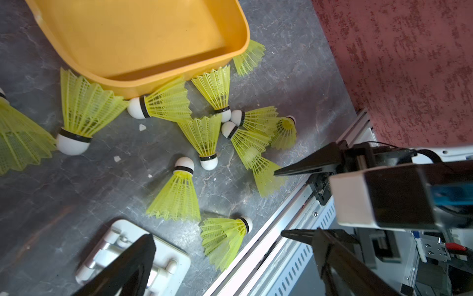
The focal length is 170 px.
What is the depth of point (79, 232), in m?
0.184
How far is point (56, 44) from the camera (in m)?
0.146
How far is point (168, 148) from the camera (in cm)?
24.5
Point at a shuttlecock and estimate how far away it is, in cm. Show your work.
Position in the image: (92, 106)
Edges: (61, 151), (96, 83)
Apparent size = √((96 − 61)² + (151 − 83)²) = 76 px
Real size ≈ 7.7 cm
Distance from the camera = focal length × real size / apparent size = 170 × 7.7 / 76 = 17.2 cm
